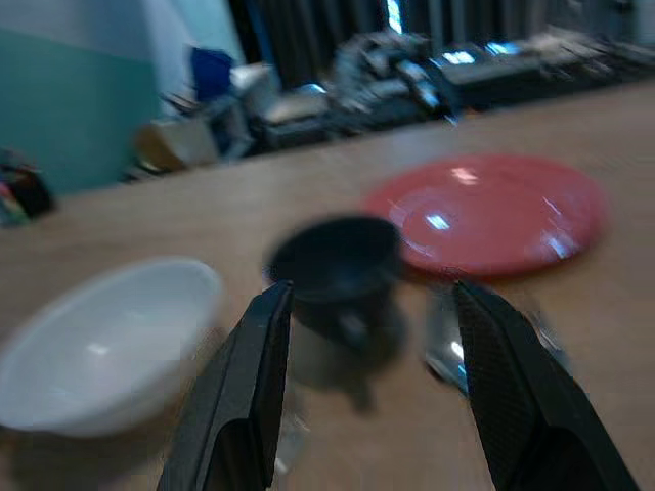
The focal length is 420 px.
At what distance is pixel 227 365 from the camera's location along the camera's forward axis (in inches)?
2.99

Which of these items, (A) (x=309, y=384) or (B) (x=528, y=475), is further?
(A) (x=309, y=384)

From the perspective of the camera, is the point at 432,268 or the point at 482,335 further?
the point at 432,268

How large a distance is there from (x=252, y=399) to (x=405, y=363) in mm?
187

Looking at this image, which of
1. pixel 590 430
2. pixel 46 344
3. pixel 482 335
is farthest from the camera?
pixel 46 344

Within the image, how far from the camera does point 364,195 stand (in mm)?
457

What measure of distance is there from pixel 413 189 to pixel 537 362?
1.181 ft

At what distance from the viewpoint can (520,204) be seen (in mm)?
355

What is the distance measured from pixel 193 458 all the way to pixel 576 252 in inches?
11.83

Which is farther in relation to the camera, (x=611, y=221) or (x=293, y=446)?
(x=611, y=221)

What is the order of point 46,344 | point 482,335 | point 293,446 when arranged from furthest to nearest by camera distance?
point 46,344 → point 293,446 → point 482,335

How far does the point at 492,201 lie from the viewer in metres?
0.37

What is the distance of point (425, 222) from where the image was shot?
368 millimetres

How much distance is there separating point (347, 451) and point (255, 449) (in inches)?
5.97

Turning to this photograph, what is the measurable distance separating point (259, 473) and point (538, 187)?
0.36m

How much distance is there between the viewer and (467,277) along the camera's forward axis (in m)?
0.29

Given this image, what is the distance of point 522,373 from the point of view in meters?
0.07

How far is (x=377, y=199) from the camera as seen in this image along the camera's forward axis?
417 millimetres

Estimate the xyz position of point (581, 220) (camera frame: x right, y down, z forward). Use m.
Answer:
(0.188, -0.015, 0.307)

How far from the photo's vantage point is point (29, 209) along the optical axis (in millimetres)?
700

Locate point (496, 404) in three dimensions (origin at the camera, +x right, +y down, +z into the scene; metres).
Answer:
(0.032, 0.031, 0.080)

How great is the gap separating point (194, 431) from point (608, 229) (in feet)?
1.09

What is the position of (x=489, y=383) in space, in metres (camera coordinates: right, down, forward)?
(0.032, 0.028, 0.083)
